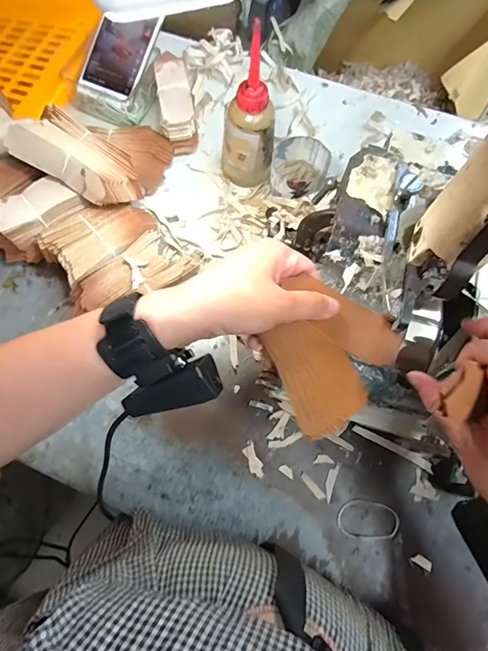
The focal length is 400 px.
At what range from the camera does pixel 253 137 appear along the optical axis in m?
0.44

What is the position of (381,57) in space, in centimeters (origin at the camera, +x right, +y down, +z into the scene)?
(37.8, -73.9, 109.5)

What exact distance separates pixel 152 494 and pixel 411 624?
0.899 feet

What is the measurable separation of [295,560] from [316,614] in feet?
0.15

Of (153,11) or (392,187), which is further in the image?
(392,187)

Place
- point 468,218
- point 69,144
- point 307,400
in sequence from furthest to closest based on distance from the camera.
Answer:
point 69,144
point 307,400
point 468,218

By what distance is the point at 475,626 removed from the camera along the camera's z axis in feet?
1.23

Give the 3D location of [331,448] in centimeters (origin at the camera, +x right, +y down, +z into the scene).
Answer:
(9.3, 13.1, 42.3)

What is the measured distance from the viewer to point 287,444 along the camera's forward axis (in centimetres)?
42.1

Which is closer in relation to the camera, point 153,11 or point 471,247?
point 153,11

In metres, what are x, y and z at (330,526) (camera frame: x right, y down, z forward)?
(0.087, 0.202, 0.400)

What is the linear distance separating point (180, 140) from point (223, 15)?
4.048 ft

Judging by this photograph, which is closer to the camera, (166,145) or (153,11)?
(153,11)

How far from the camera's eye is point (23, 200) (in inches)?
16.74

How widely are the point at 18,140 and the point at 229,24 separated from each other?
137.3 centimetres

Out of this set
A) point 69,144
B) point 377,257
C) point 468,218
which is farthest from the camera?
point 69,144

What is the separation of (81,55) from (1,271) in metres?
0.30

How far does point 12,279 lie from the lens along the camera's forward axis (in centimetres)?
46.2

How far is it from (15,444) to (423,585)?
38.6 cm

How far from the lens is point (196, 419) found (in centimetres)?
42.8

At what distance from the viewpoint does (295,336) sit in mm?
279

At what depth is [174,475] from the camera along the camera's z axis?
41.2 centimetres

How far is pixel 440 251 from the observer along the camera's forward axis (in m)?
0.25
